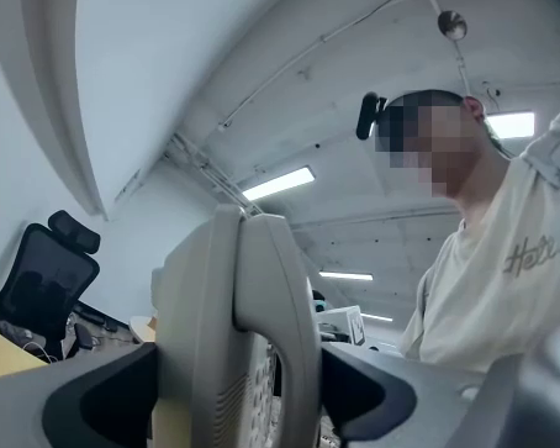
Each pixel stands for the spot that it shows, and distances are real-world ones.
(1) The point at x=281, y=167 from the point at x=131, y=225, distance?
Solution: 2.66 meters
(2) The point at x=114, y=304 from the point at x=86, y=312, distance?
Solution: 0.51 meters
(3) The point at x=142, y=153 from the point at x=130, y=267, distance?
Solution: 1.96 meters
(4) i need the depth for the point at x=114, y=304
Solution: 2.14 meters
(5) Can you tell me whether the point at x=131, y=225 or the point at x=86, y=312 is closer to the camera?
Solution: the point at x=86, y=312
